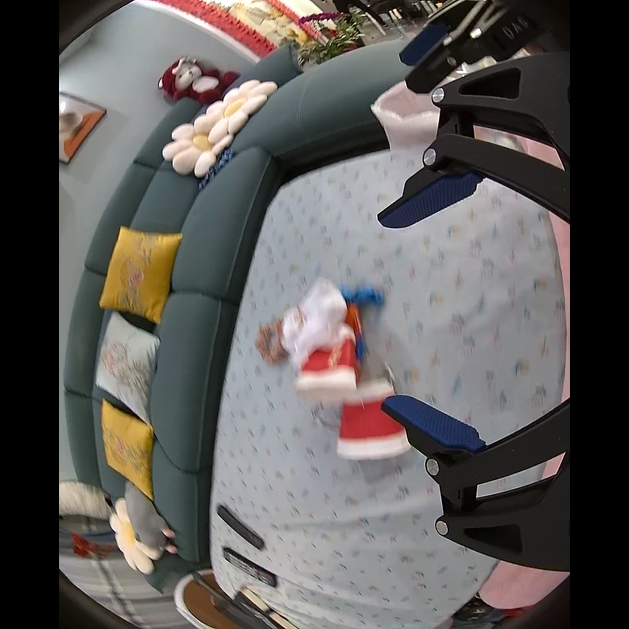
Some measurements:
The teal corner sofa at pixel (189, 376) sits 75.6 cm from the camera.
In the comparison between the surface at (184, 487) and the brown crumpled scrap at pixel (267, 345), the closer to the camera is the brown crumpled scrap at pixel (267, 345).
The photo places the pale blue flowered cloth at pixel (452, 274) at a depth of 25.9 cm.
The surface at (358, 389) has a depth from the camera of 25.5 cm.
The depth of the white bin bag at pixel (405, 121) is 29.6 cm.
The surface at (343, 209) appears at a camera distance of 39.1 cm.
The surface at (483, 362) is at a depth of 21.6 cm.
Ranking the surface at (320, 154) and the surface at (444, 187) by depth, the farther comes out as the surface at (320, 154).
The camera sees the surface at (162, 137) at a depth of 102.6 cm.
